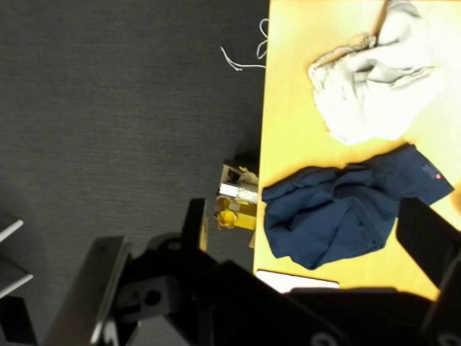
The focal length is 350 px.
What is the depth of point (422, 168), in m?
0.684
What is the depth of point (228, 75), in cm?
145.5
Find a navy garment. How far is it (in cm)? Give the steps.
Pixel: (342, 206)
Endpoints: (265, 231), (445, 178)
Size in the image = √((445 - 265)² + (231 - 178)²) = 188 px
Actual size ≈ 37.7 cm
Distance = focal length · actual size / size in the image = 350 · 37.7 / 188 = 70.2 cm
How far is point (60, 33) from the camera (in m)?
1.472
